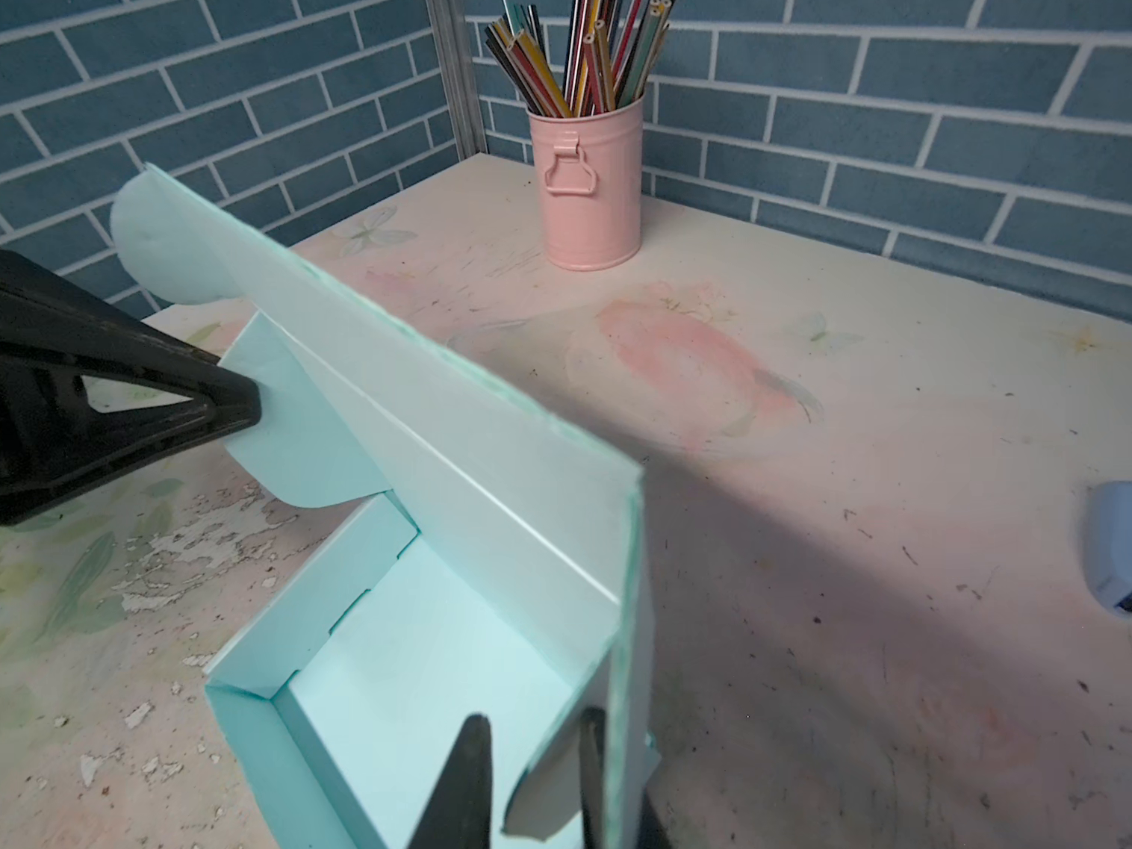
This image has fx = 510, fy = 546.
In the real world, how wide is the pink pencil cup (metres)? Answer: Approx. 0.085 m
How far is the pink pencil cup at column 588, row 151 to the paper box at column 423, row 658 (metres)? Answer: Approx. 0.358 m
